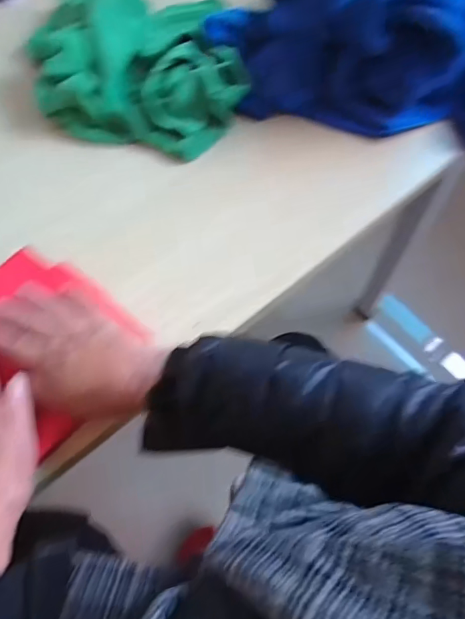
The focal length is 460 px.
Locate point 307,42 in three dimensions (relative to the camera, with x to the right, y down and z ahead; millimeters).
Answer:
(97, -347, 564)

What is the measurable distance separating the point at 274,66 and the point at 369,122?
150 millimetres

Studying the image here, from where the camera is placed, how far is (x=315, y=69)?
22.79 inches

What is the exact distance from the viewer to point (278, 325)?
136.0cm

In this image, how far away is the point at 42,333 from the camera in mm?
405

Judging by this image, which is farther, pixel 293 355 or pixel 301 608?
pixel 293 355

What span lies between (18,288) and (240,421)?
10.20 inches

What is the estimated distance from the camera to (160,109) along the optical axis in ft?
1.873

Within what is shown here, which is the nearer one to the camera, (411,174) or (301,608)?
(301,608)

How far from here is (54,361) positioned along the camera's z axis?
0.386m

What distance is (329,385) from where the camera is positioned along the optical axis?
1.017 ft

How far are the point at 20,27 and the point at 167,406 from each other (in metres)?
0.739

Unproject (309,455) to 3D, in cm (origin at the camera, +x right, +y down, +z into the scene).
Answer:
(5.3, 9.8, 31.5)

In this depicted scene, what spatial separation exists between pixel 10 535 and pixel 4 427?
74 millimetres

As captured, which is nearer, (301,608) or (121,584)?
(301,608)

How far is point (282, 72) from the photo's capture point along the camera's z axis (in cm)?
59.2

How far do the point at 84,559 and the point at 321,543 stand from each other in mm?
380

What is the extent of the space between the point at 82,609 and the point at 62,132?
0.531 metres

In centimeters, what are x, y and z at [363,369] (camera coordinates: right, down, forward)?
(9.2, 4.1, 31.9)

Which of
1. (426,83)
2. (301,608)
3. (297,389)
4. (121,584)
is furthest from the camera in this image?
(426,83)

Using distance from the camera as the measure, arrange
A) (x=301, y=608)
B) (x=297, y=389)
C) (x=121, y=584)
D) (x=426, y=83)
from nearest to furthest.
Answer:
(x=301, y=608) < (x=297, y=389) < (x=121, y=584) < (x=426, y=83)

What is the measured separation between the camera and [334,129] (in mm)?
616

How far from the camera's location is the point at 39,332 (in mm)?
406
